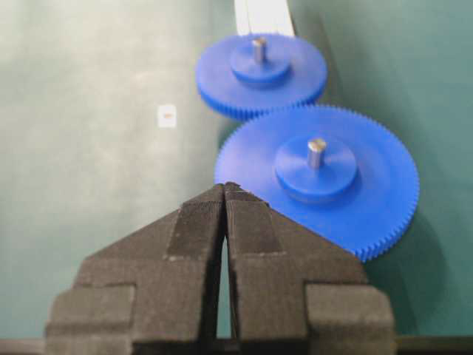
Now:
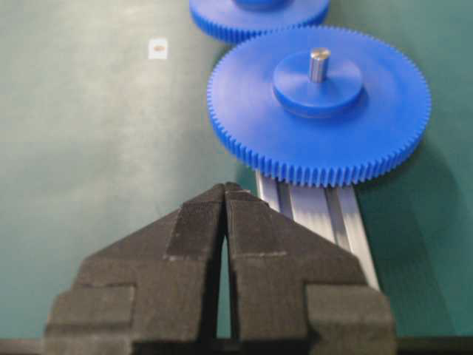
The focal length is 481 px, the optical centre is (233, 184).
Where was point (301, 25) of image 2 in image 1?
[300, 104]
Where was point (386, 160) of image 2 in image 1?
[378, 245]
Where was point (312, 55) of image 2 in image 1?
[310, 145]
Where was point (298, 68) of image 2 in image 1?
[298, 152]
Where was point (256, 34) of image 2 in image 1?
[259, 113]
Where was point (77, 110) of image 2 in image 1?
[93, 180]
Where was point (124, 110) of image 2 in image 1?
[137, 180]
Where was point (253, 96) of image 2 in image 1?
[256, 179]
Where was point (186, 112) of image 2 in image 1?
[194, 183]
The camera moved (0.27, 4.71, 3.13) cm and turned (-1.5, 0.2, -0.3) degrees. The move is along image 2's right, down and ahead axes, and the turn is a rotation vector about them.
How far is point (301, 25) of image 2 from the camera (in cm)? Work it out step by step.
Match in image 1: (300, 104)
Lens distortion: small
Without the rotation = (300, 104) rotated by (1.5, -0.2, 0.3) degrees = (299, 91)
Disparity in y = 91 - 25 = 66 px
Pixels from centre = 91 - 184 = -93 px
Depth = (focal length · move down - pixels from centre · move ahead) / disparity = (481 · 4.71 - (-93) · 3.13) / 66 = (2265.51 - (-291.09)) / 66 = 2556.6 / 66 = 38.7 cm
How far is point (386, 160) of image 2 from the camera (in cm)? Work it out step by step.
Match in image 1: (378, 245)
Lens distortion: small
Without the rotation = (378, 245) rotated by (1.5, -0.2, 0.3) degrees = (375, 233)
Disparity in y = 233 - 160 = 73 px
Pixels from centre = 233 - 184 = 49 px
Depth = (focal length · move down - pixels from centre · move ahead) / disparity = (481 · 4.71 - 49 · 3.13) / 73 = (2265.51 - 153.37) / 73 = 2112.14 / 73 = 28.9 cm
